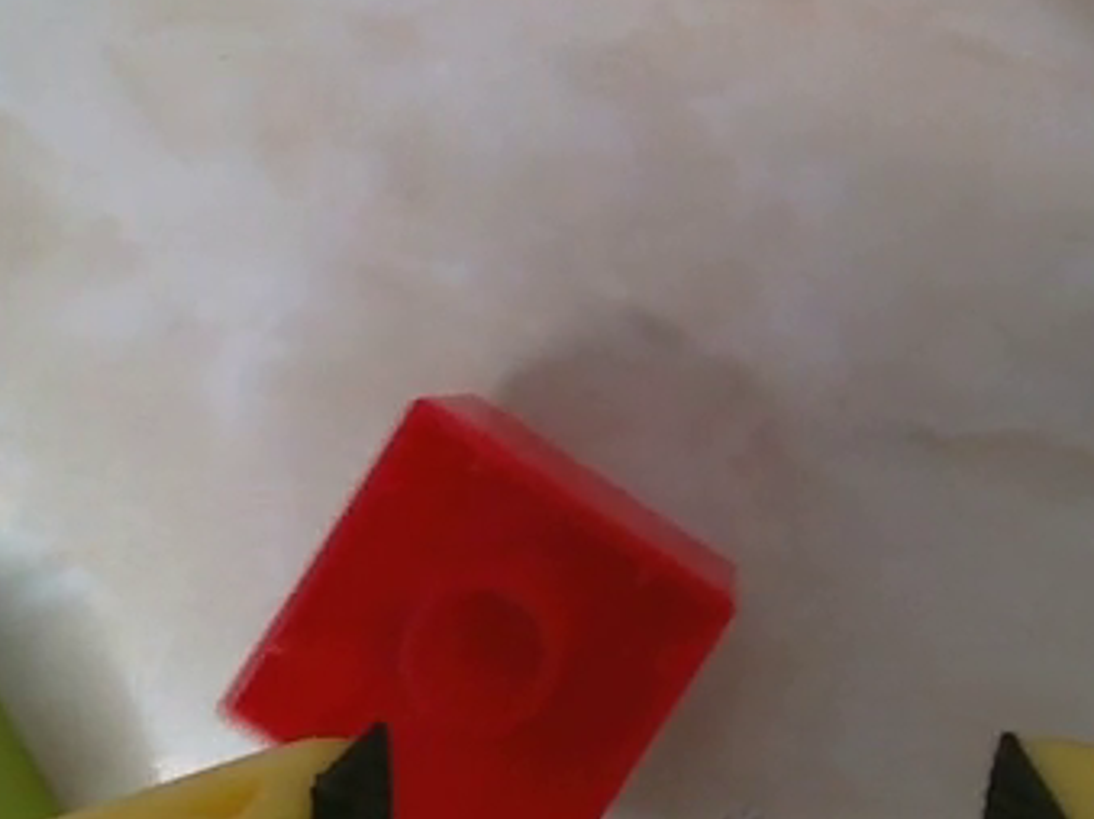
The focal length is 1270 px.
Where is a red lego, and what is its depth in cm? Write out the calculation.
Position in the image: (485, 649)
Opposite edges: (324, 542), (643, 750)
Apparent size = √((643 − 324)² + (750 − 542)²) = 381 px
True size ≈ 3.2 cm
Depth = focal length × true size ÷ apparent size = 1270 × 3.2 ÷ 381 = 10.7 cm
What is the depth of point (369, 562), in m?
0.109
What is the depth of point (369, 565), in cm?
10.9
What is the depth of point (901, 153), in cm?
12.7
